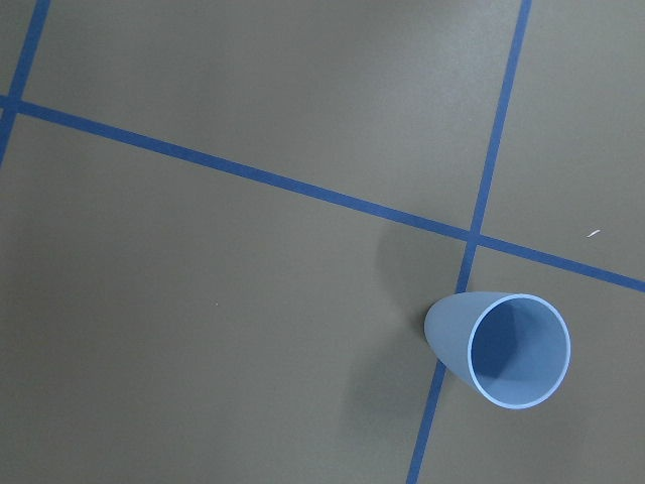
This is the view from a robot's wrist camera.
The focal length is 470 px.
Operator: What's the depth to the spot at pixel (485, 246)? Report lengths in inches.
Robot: 17.0 in
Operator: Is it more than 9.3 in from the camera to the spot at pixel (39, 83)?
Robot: yes
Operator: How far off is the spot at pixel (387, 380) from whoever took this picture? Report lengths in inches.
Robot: 16.4 in
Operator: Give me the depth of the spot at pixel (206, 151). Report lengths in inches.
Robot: 15.3 in
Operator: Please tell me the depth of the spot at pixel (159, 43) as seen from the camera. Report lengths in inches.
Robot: 15.1 in
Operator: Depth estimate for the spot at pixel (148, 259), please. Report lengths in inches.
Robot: 15.0 in
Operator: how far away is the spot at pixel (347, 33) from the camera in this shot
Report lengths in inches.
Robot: 16.2 in
